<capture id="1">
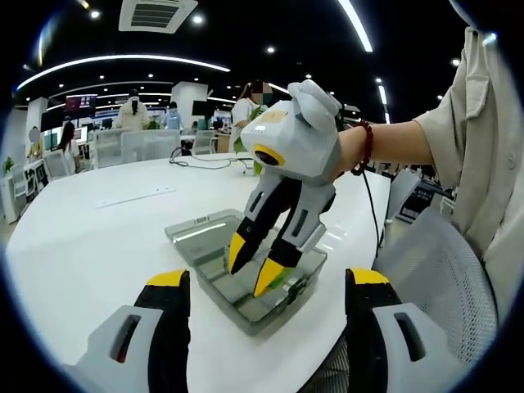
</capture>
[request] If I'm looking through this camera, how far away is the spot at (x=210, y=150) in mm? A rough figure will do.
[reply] 3067
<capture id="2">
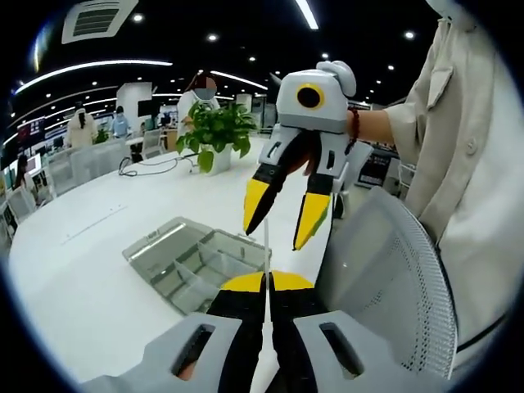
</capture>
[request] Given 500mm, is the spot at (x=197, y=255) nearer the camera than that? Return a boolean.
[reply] True
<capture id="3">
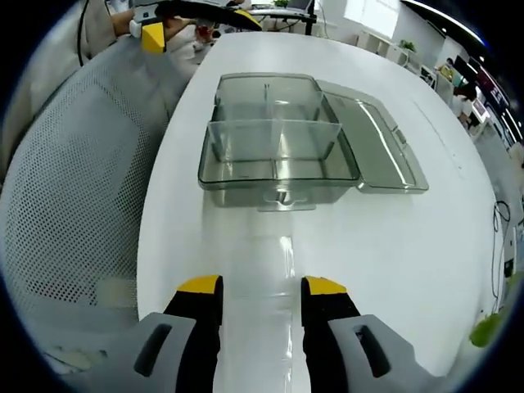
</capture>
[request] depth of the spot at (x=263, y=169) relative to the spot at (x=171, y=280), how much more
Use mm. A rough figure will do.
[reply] 44
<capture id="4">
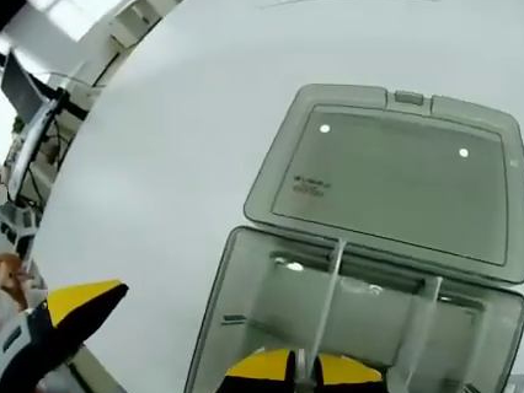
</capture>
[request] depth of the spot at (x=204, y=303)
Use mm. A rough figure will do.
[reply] 186
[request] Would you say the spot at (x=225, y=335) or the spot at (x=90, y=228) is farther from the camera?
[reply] spot at (x=90, y=228)
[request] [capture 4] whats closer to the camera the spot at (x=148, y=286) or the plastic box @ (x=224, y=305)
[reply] plastic box @ (x=224, y=305)
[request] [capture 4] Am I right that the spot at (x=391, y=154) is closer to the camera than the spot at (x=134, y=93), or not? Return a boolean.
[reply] True
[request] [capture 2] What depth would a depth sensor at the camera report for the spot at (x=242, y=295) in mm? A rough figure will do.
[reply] 76
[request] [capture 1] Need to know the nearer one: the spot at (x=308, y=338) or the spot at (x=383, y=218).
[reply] spot at (x=308, y=338)
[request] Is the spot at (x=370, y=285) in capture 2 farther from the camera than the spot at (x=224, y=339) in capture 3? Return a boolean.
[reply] True
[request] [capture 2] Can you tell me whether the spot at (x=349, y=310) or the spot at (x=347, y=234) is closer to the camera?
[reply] spot at (x=349, y=310)
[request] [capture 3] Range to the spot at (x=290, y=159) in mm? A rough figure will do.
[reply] 171
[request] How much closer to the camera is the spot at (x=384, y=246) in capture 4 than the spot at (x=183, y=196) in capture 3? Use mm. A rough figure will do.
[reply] 39
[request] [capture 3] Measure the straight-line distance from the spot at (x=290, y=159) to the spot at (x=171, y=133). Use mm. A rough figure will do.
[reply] 154
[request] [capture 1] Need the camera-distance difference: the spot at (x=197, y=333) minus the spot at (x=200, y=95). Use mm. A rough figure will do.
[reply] -4508
